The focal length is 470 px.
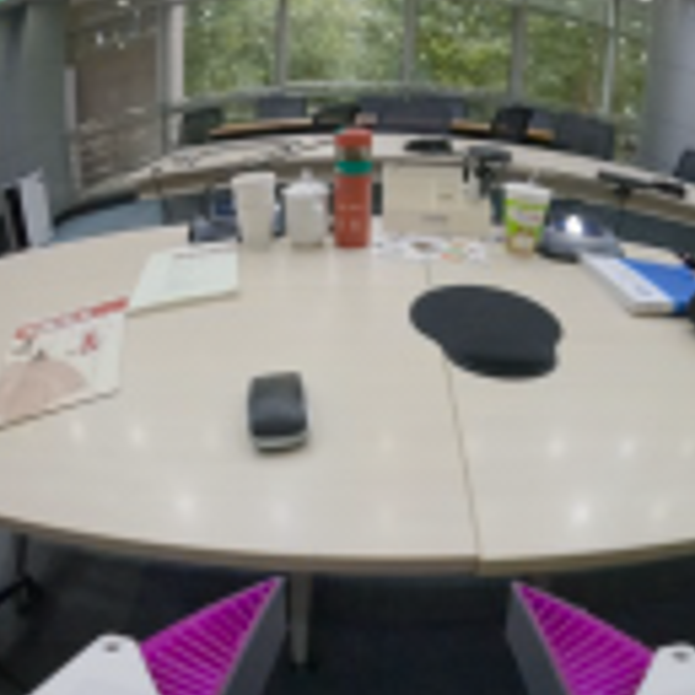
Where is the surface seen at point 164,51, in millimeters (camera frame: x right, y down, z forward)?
(-2205, -3513, 4308)

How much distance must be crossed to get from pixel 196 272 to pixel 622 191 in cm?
189.5

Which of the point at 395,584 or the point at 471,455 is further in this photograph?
the point at 395,584

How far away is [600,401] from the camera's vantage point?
0.472 metres

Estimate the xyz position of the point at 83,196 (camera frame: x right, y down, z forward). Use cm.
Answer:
(-331.9, -198.3, 498.3)

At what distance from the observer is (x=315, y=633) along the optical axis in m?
0.980

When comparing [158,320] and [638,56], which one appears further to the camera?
[638,56]

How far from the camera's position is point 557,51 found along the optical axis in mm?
4496

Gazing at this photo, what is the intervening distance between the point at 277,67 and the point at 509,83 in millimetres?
2695

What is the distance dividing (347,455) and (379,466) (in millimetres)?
32

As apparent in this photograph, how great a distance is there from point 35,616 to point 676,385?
5.125 ft

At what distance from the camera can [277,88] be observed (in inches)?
191.20

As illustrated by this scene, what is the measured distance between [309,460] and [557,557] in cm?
22.8

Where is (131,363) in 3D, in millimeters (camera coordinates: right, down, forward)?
(-276, 13, 559)

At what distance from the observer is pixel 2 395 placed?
50.5 centimetres

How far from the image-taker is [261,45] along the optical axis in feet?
14.853

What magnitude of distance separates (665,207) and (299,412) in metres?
2.195

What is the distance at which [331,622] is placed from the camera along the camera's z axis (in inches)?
39.62

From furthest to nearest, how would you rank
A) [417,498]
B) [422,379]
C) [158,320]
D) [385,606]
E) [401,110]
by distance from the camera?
[401,110], [385,606], [158,320], [422,379], [417,498]

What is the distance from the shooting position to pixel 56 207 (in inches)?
176.93

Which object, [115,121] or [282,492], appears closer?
[282,492]

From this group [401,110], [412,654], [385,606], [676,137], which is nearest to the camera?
[412,654]

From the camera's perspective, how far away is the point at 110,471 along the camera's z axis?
401mm
